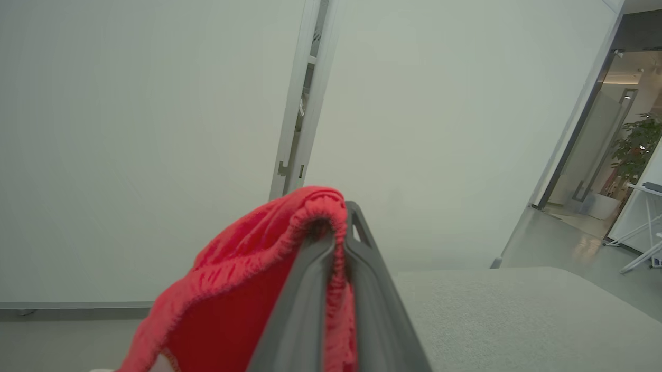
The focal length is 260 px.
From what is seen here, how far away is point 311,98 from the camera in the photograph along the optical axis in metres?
0.596

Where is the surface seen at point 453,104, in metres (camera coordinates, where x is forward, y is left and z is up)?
(0.706, -0.335, 0.223)

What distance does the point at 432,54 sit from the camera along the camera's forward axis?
62.7 centimetres

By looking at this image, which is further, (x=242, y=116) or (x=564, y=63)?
(x=564, y=63)

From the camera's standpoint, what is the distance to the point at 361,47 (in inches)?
22.35

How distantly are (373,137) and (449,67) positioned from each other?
0.261m

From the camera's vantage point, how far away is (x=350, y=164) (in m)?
0.690

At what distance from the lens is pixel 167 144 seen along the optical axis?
53.2 centimetres

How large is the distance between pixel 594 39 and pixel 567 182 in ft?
11.082

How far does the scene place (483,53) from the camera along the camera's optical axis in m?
0.673

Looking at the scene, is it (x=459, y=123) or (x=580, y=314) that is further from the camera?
(x=459, y=123)

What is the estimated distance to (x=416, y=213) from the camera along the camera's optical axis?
824mm

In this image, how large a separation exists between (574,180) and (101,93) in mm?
4559

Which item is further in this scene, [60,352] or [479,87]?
[479,87]

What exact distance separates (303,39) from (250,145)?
10.07 inches

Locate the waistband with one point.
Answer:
(288,240)

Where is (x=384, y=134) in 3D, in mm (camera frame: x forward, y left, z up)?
(686, -141, 136)

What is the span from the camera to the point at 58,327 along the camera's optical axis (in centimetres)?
54.2
